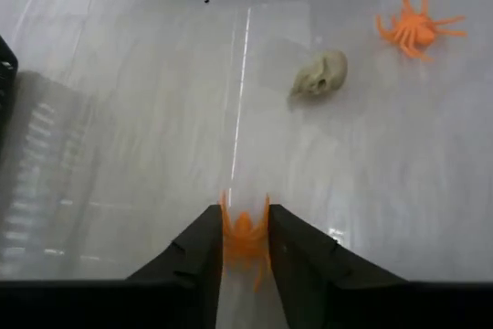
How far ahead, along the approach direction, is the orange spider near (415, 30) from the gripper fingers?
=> Approx. 38 millimetres.
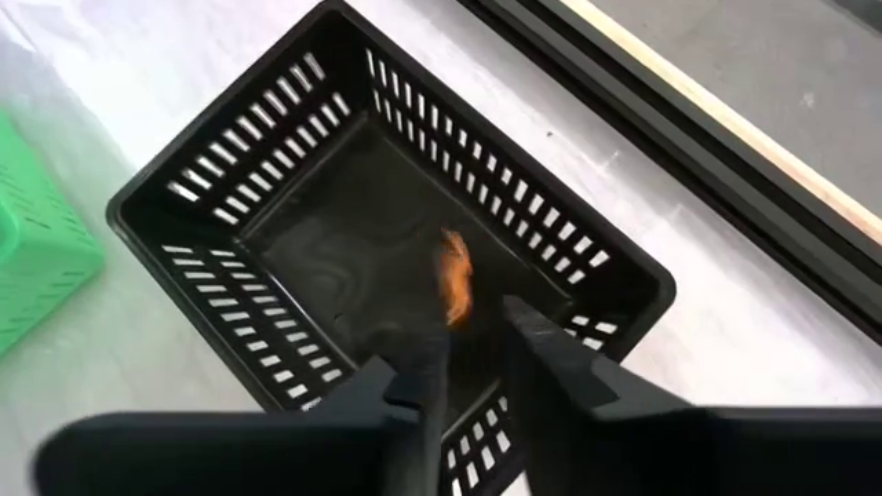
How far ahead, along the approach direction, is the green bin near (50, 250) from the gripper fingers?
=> Approx. 63 millimetres.
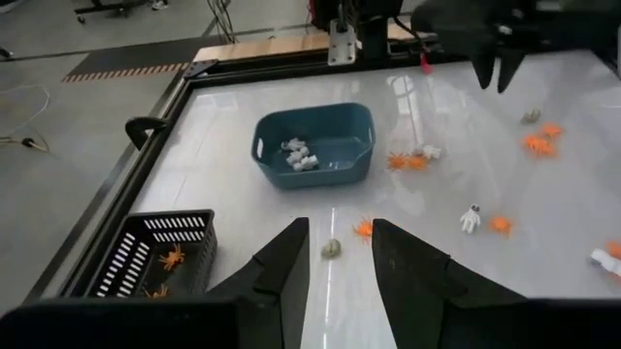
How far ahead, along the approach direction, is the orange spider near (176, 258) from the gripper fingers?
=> Approx. 220 millimetres.
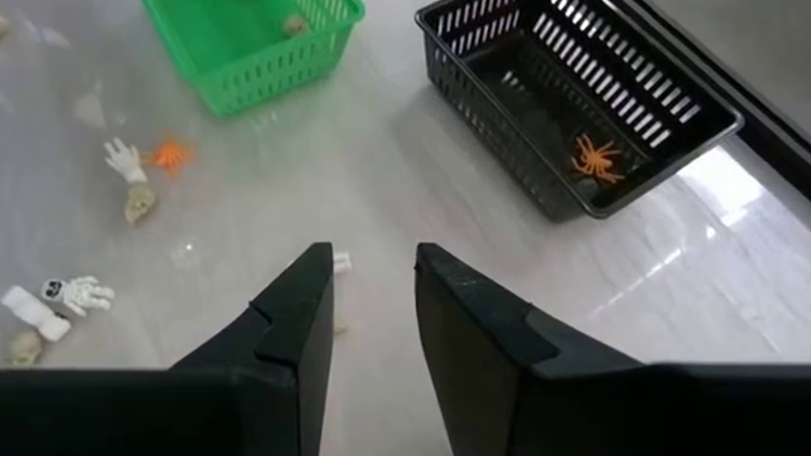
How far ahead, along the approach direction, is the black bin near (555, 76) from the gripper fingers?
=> Approx. 244 millimetres.
